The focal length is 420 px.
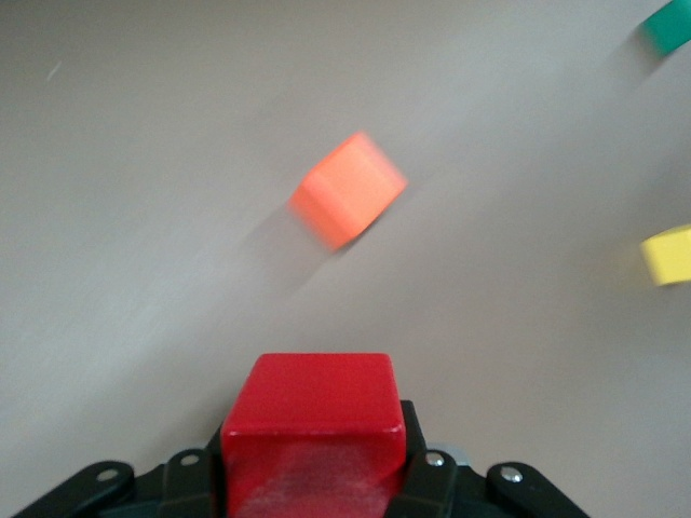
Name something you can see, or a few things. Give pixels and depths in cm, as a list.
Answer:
- red block (314, 426): 10.6 cm

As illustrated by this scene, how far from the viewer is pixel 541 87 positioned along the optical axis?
426 millimetres

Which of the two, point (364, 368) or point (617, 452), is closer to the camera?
point (364, 368)

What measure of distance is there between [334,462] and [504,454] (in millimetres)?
264

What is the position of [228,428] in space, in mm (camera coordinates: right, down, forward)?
(-31, 43, 108)

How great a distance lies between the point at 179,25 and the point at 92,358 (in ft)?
0.76

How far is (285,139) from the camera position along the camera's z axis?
0.31 m

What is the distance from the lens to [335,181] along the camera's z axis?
258mm

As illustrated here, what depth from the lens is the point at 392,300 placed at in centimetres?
31.1

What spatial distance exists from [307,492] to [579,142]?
448 millimetres

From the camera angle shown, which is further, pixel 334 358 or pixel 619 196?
pixel 619 196

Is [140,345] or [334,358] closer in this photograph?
[334,358]

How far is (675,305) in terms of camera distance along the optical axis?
431 millimetres

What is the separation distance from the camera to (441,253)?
1.106 feet

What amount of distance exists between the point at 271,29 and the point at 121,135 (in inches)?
5.64

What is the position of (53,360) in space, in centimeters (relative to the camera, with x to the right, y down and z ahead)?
(-16.2, 5.3, 22.7)

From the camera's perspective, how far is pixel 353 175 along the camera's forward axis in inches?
10.41

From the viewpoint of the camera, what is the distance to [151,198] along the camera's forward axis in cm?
26.4
